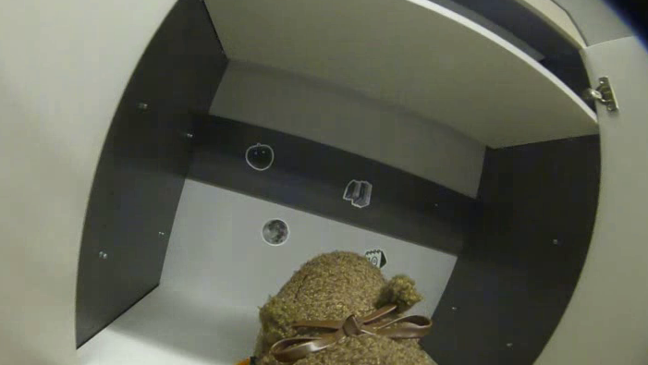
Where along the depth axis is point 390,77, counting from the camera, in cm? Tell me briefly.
The range from the camera to point 390,77 is 38.2 cm.
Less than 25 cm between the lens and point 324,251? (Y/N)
N
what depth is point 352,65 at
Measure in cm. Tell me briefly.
The distance between the lens and point 352,65 is 37.9 cm.
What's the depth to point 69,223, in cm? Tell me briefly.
The depth of point 69,223 is 13.5 cm.
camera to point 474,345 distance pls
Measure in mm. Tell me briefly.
From the lens, point 474,345 is about 324 mm away.
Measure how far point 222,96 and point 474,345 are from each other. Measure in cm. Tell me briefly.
The 3D distance between point 222,96 and point 474,345 comes to 56.6 cm.
